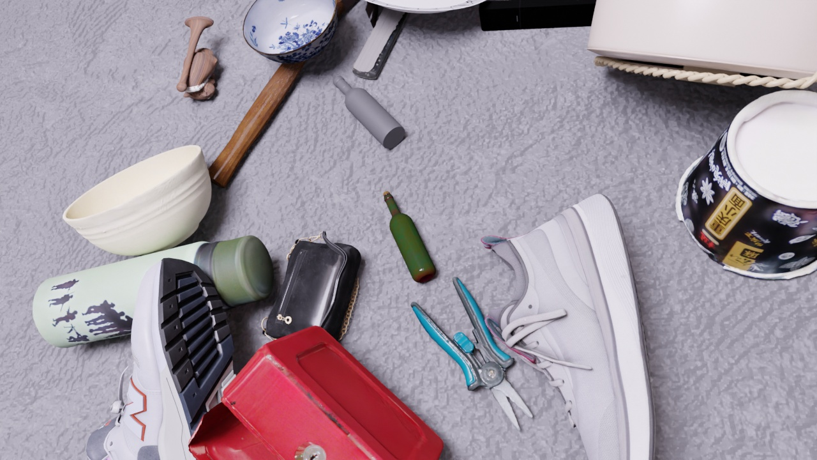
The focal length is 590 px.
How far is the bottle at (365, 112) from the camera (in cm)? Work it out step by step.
Edge pixels: (334, 78), (399, 143)
Actual size across the view ≈ 10.4 cm
Size in the image = sqrt((399 - 334)^2 + (143 - 78)^2) = 92 px
Depth = focal length * actual size / size in the image = 590 * 10.4 / 92 = 66.7 cm
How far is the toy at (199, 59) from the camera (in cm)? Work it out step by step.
Edge pixels: (206, 16), (194, 99)
Actual size across the view ≈ 10.3 cm
Size in the image = sqrt((206 - 194)^2 + (99 - 16)^2) = 84 px
Depth = focal length * actual size / size in the image = 590 * 10.3 / 84 = 72.3 cm
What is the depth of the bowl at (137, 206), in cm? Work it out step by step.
Edge pixels: (64, 220), (202, 151)
Actual size across the view ≈ 16.4 cm
Size in the image = sqrt((202 - 64)^2 + (220 - 151)^2) = 154 px
Depth = focal length * actual size / size in the image = 590 * 16.4 / 154 = 62.8 cm
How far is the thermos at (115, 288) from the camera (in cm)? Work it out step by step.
Edge pixels: (33, 320), (271, 261)
Actual size across the view ≈ 24.8 cm
Size in the image = sqrt((271 - 33)^2 + (320 - 261)^2) = 245 px
Depth = focal length * actual size / size in the image = 590 * 24.8 / 245 = 59.7 cm
